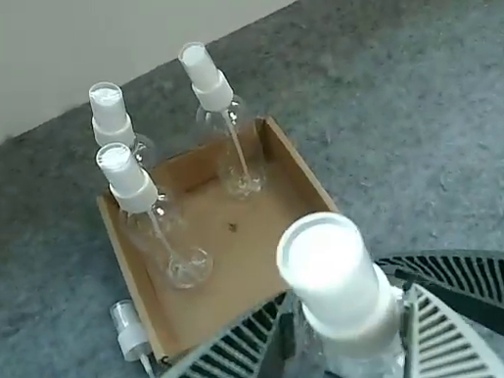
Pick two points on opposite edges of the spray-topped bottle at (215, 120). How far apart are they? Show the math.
Actual size: about 3.7 cm
Edges: (197, 125), (249, 112)
Apparent size = sqrt((249 - 197)^2 + (125 - 112)^2) = 54 px
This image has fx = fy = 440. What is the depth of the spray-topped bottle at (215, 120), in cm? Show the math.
Distance from the camera = focal length * actual size / apparent size = 440 * 3.7 / 54 = 30.1 cm
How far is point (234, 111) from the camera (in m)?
0.297
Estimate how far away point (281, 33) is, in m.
0.474
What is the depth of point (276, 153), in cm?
38.9
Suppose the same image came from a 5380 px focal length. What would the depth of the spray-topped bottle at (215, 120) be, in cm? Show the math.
Distance from the camera = focal length * actual size / apparent size = 5380 * 3.7 / 54 = 368.6 cm
